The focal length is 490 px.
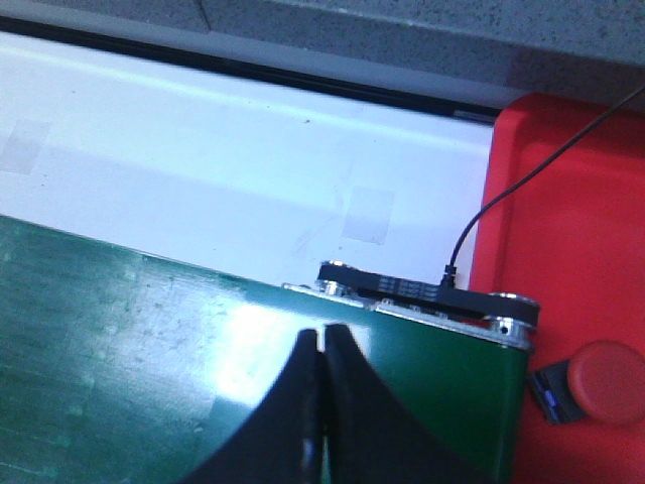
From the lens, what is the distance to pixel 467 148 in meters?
0.355

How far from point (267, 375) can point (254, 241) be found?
119 millimetres

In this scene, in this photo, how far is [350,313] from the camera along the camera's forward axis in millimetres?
251

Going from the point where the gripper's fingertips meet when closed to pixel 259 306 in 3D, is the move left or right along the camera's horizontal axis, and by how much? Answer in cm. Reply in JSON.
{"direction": "left", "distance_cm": 3.4}

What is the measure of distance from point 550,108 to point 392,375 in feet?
0.669

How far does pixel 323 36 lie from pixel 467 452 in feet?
0.800

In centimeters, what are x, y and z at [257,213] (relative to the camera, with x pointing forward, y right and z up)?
(35.2, -4.4, 1.2)

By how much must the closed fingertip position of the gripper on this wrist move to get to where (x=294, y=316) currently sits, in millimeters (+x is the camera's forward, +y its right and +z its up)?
(138, -16, -12)

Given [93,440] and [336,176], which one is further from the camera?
[336,176]

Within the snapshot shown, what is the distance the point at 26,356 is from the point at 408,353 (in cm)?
19.7

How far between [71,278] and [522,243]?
27.4cm

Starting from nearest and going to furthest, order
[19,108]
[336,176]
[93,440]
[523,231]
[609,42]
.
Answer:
[93,440]
[609,42]
[523,231]
[336,176]
[19,108]

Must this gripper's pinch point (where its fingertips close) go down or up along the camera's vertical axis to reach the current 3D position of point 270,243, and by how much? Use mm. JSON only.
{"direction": "up", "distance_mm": 23}

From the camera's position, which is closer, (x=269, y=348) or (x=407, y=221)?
(x=269, y=348)

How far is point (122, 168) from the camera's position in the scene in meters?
0.374

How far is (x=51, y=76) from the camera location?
1.346 ft

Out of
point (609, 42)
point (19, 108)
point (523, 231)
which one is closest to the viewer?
point (609, 42)

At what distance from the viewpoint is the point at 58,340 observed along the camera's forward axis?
10.33 inches

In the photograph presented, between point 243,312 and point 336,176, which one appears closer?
point 243,312

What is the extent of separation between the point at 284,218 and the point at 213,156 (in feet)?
0.247

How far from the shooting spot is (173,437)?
0.793 ft

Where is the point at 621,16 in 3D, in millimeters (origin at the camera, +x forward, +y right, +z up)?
(270, 163, 115)

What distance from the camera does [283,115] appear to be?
0.378 metres

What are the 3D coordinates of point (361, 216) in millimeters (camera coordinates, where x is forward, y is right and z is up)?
(344, 29, 10)

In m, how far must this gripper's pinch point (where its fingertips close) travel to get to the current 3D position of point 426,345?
0.138

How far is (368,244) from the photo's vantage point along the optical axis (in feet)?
1.104

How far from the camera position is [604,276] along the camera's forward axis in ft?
1.035
